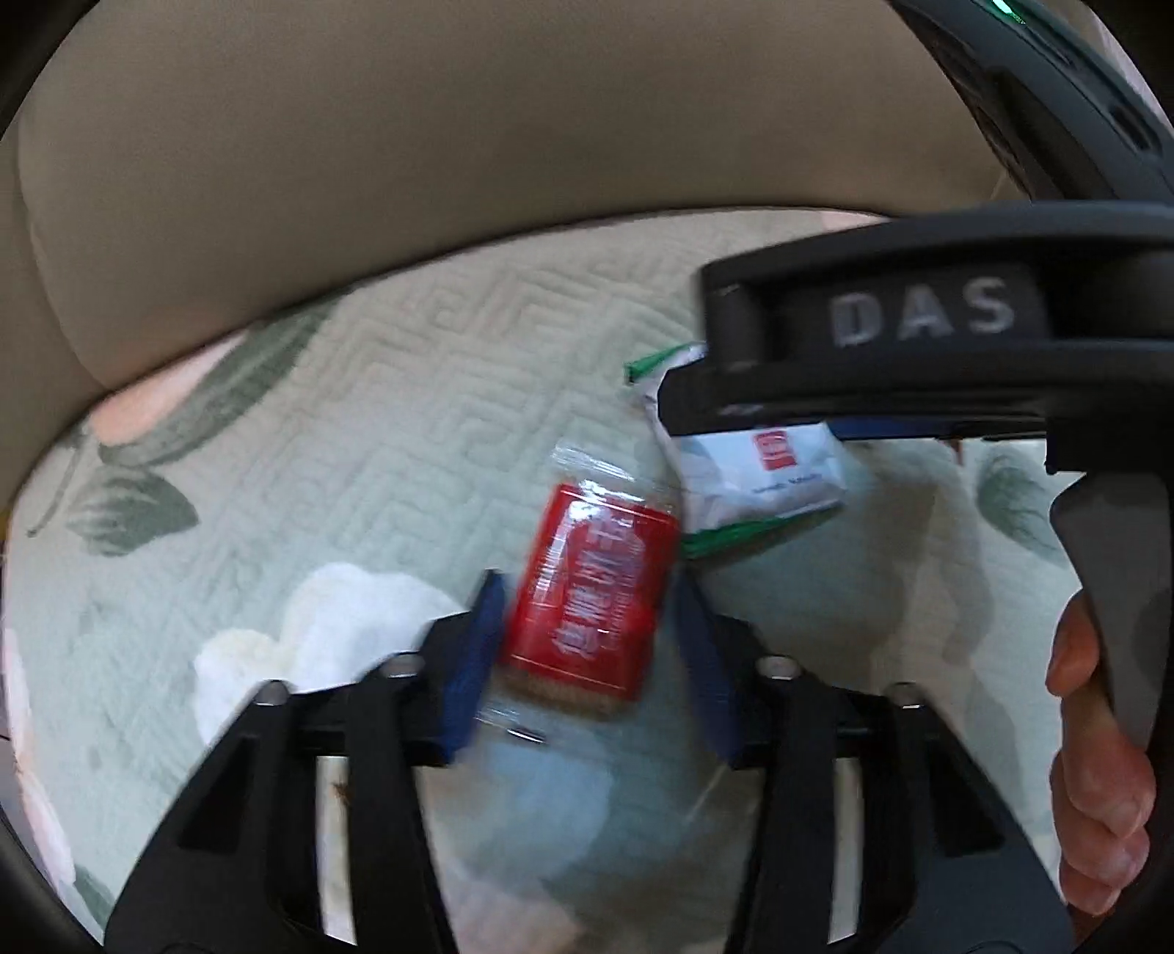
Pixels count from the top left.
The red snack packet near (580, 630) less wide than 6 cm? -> Yes
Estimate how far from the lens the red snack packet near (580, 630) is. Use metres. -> 0.106 m
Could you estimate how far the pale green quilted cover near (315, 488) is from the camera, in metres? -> 0.133 m
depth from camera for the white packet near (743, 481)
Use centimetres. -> 12.4 cm
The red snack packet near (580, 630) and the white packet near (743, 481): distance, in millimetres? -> 61 mm
